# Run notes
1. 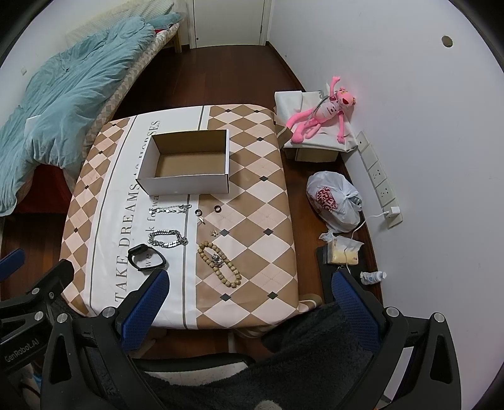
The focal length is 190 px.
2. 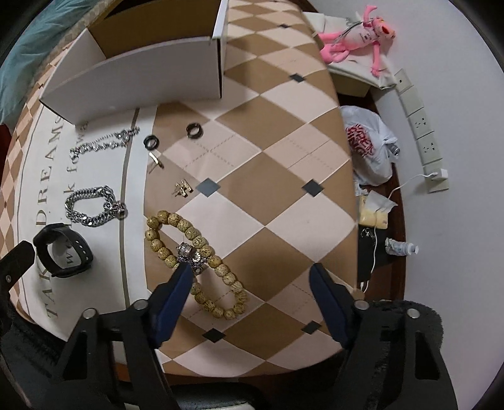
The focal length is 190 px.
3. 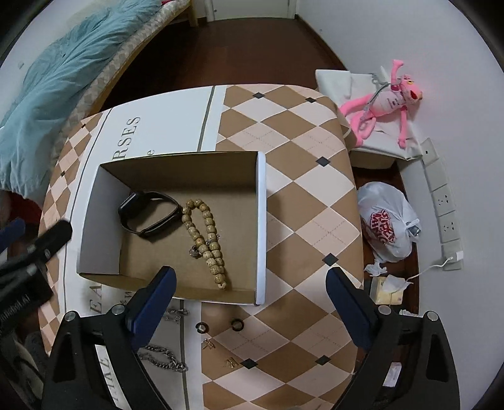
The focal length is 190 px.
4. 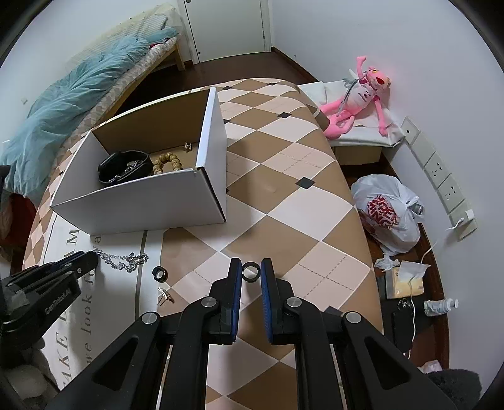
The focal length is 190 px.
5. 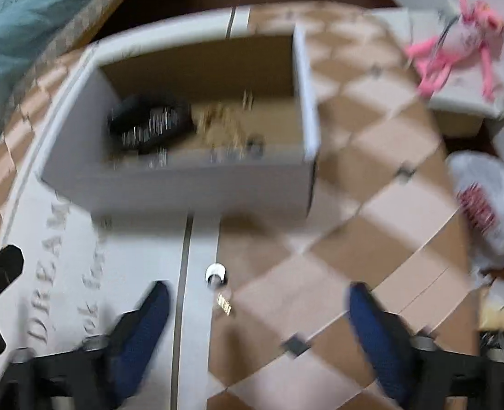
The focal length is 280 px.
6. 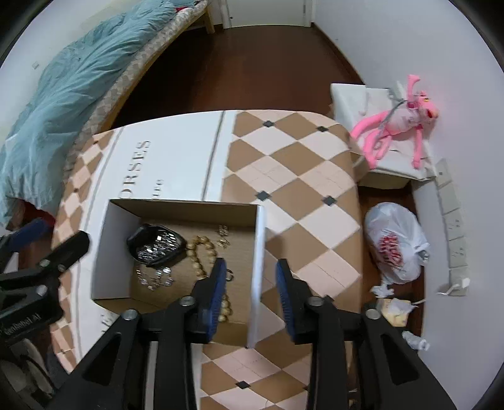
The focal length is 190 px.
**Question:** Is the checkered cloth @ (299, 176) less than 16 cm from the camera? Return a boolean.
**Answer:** false

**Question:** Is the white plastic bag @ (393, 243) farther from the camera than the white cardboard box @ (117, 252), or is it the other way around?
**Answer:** For the white plastic bag @ (393, 243) versus the white cardboard box @ (117, 252), the deeper object is the white plastic bag.

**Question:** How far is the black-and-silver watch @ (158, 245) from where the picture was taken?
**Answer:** From the lens, the black-and-silver watch @ (158, 245) is about 21.8 cm away.

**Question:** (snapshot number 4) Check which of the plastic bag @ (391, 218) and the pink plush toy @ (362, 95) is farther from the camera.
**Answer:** As for the plastic bag @ (391, 218) and the pink plush toy @ (362, 95), the farther away is the pink plush toy.

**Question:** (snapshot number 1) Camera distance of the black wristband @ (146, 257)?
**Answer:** The image puts the black wristband @ (146, 257) at a depth of 33.4 cm.

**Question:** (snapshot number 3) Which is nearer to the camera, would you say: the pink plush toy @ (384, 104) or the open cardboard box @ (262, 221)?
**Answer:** In the depth comparison of the pink plush toy @ (384, 104) and the open cardboard box @ (262, 221), the closer one is the open cardboard box.

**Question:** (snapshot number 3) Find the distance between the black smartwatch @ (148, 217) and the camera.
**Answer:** From the lens, the black smartwatch @ (148, 217) is about 21.3 cm away.

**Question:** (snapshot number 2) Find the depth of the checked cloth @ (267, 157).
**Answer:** Relative to the camera, the checked cloth @ (267, 157) sits at a depth of 15.1 cm.

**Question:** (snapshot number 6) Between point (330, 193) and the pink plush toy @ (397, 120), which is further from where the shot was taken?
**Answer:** Between the pink plush toy @ (397, 120) and point (330, 193), the more distant from the lens is the pink plush toy @ (397, 120).

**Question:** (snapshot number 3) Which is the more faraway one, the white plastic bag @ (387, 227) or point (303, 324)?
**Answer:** Ranking the white plastic bag @ (387, 227) and point (303, 324) by depth, the farther comes out as the white plastic bag @ (387, 227).

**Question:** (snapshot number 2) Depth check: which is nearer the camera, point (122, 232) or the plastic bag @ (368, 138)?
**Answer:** Between point (122, 232) and the plastic bag @ (368, 138), the lens is nearest to point (122, 232).

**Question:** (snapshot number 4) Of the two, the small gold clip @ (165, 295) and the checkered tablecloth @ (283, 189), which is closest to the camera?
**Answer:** The small gold clip @ (165, 295) and the checkered tablecloth @ (283, 189) differ in depth, and the closer of them is the small gold clip.

